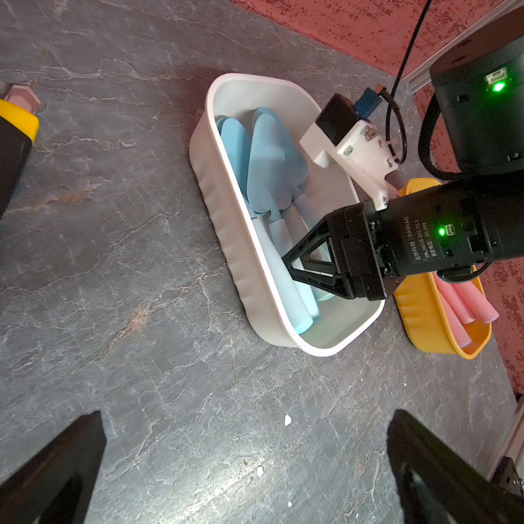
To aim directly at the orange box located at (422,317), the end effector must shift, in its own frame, down.
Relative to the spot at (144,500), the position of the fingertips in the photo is higher.
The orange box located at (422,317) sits 39.5cm from the gripper's fingertips.
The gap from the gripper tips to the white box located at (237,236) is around 16.8cm.
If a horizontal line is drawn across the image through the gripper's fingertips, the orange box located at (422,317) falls above it.
